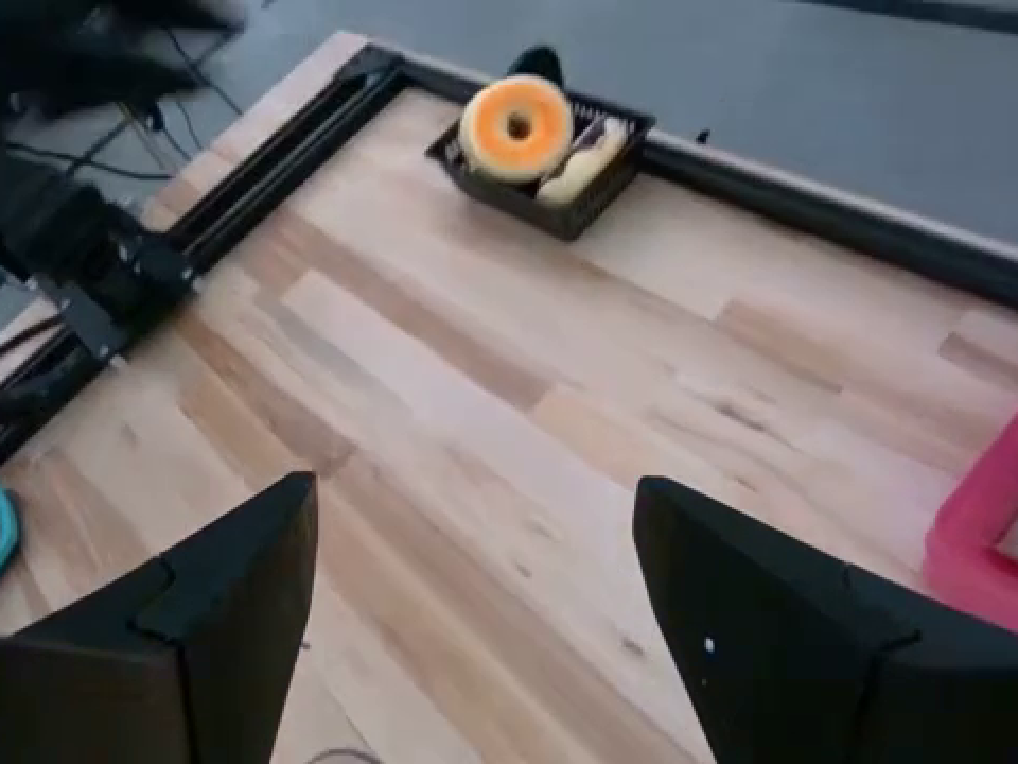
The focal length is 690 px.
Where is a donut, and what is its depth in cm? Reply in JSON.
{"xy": [520, 117], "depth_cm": 54.0}
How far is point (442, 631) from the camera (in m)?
0.430
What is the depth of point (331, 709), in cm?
42.7
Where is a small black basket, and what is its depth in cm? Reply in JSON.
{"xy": [563, 221], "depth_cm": 54.2}
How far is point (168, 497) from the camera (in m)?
0.561
